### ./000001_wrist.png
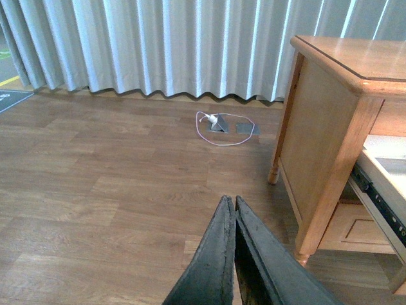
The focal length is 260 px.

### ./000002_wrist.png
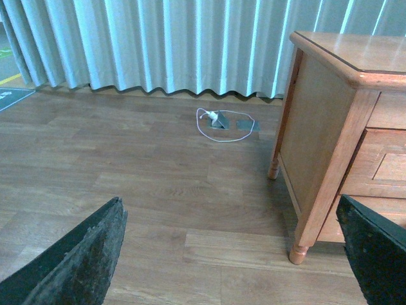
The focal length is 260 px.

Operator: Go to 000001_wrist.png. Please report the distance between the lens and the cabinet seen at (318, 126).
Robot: 0.54 m from the camera.
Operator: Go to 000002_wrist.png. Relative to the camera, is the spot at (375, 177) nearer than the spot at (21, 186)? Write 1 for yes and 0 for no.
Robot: 1
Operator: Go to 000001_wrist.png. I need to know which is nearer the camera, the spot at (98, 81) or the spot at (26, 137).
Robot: The spot at (26, 137) is closer to the camera.
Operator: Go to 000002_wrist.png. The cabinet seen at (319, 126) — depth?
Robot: Somewhere near 0.54 m.
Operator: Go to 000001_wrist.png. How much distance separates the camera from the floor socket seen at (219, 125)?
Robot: Maybe 1.36 m.
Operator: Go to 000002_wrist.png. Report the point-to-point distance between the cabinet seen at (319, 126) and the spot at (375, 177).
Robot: Around 0.14 m.
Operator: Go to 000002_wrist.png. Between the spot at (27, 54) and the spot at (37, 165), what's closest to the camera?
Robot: The spot at (37, 165), by the look of it.
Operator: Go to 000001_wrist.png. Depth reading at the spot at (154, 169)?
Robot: I'd estimate 1.03 m.
